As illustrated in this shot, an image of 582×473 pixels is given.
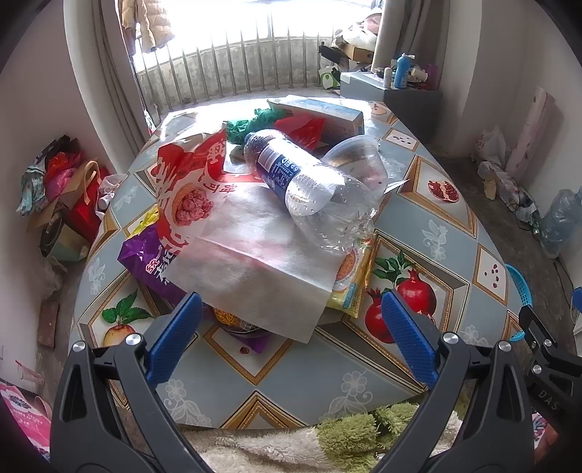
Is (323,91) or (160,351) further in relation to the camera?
(323,91)

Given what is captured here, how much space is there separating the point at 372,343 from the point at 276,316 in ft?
0.289

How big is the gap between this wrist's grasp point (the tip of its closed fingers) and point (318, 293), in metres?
0.049

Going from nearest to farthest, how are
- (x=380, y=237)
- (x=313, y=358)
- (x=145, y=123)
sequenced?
(x=313, y=358)
(x=380, y=237)
(x=145, y=123)

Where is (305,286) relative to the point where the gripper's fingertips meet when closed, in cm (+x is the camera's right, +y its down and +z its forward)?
(1.0, 0.8, 4.5)

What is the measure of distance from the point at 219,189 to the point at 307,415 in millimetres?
270

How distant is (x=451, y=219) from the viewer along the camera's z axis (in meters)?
0.248

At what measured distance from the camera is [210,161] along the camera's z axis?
0.257 metres

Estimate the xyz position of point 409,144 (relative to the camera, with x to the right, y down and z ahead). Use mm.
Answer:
(222, -168, 362)

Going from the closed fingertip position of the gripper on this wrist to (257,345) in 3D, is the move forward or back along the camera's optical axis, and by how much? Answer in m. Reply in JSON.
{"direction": "forward", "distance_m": 0.041}

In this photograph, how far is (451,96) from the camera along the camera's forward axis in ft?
3.078

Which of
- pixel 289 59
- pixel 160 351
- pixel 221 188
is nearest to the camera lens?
pixel 160 351

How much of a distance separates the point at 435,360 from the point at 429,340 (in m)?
0.010

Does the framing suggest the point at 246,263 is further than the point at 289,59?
No

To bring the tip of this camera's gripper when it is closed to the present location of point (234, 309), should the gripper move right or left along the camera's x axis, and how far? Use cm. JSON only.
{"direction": "left", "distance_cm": 4.8}

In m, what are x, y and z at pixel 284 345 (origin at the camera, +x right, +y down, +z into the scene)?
(-0.007, 0.096, 0.175)

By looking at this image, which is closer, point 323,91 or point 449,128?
point 449,128

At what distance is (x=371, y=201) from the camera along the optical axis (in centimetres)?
19.0

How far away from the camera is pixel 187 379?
0.152 metres

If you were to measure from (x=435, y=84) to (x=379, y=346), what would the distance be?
5.101 feet

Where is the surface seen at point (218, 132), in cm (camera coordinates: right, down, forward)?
(-7.9, -10.6, 21.1)

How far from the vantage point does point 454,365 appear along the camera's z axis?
0.160 feet

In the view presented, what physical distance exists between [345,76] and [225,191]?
1173mm

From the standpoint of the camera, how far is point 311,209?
0.195m

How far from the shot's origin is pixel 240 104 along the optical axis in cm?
51.0

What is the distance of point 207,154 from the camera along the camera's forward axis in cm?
23.3

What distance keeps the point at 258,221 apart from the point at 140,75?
2.586m
